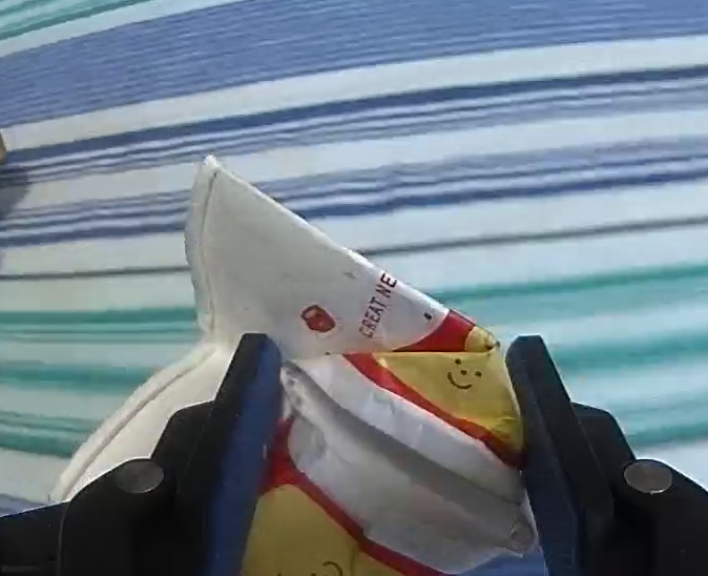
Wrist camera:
estimated depth of the surface at (285,34):
9.2 inches
sensor-to-surface at (295,333) distance:
4.3 inches
the surface at (536,300) range from camera:
6.5 inches
nearest to cam (the surface at (695,5)|the surface at (702,221)):
The surface at (702,221)
